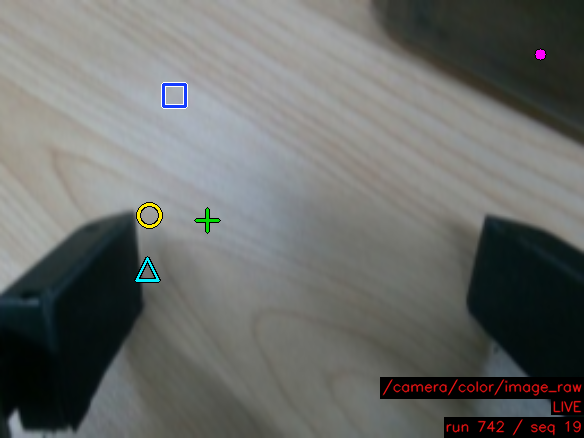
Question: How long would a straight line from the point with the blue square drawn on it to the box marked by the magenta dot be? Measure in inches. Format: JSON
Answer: {"value_in": 4.6}

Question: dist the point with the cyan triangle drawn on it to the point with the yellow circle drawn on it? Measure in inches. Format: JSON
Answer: {"value_in": 0.6}

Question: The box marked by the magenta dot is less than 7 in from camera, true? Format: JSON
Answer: {"value": true}

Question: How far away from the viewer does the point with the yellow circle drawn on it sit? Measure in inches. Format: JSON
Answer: {"value_in": 4.3}

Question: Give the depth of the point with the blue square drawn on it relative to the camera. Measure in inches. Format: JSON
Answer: {"value_in": 5.1}

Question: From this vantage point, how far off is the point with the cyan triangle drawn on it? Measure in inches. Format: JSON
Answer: {"value_in": 4.1}

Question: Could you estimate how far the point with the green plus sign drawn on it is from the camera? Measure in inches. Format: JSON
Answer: {"value_in": 4.3}

